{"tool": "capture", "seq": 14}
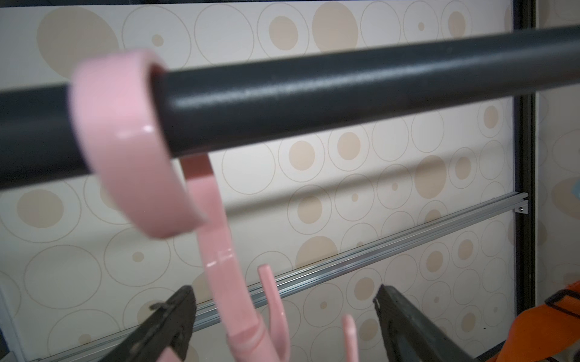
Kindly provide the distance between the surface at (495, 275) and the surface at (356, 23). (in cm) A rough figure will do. 79 cm
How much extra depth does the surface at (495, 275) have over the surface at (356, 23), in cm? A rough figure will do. 20 cm
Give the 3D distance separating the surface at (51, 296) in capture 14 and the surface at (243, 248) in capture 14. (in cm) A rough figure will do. 32 cm
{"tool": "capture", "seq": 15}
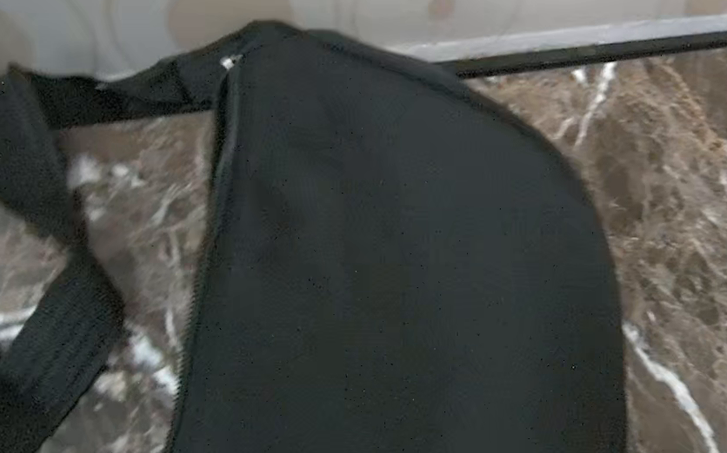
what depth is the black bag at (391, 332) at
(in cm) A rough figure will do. 22 cm
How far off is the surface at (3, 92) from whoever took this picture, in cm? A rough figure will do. 26 cm
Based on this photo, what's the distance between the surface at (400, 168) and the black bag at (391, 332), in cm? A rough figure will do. 7 cm
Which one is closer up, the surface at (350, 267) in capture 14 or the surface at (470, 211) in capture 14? the surface at (350, 267) in capture 14
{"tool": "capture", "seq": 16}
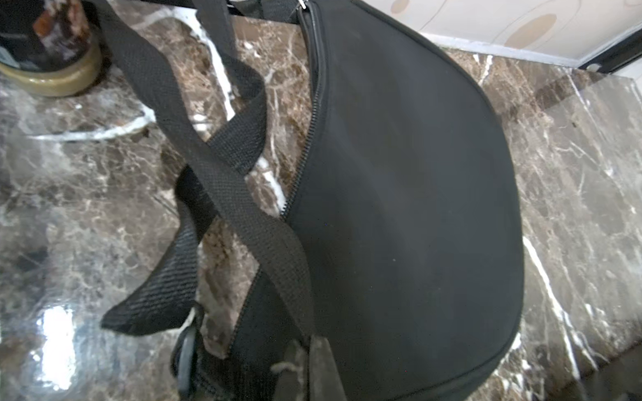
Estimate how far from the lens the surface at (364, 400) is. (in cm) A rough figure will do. 12 cm
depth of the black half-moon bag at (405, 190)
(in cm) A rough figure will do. 17 cm
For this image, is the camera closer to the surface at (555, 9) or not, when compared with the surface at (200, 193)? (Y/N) N
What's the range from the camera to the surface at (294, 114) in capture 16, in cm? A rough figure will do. 17 cm
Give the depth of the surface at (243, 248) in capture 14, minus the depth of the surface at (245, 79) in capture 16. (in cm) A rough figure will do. 26 cm
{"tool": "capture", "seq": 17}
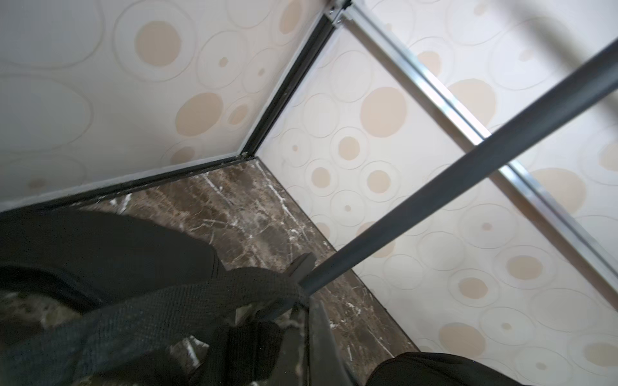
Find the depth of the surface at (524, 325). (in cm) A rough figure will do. 50 cm
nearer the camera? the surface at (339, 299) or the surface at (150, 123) the surface at (150, 123)
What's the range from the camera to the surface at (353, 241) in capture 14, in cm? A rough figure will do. 48 cm
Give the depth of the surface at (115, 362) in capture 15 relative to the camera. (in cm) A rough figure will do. 23 cm
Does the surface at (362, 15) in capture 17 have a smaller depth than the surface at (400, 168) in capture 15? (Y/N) N
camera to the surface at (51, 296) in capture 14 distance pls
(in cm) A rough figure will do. 33 cm
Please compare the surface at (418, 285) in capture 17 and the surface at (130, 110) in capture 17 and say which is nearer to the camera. the surface at (130, 110) in capture 17
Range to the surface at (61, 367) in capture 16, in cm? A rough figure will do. 9 cm
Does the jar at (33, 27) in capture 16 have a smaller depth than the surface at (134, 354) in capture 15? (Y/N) Y
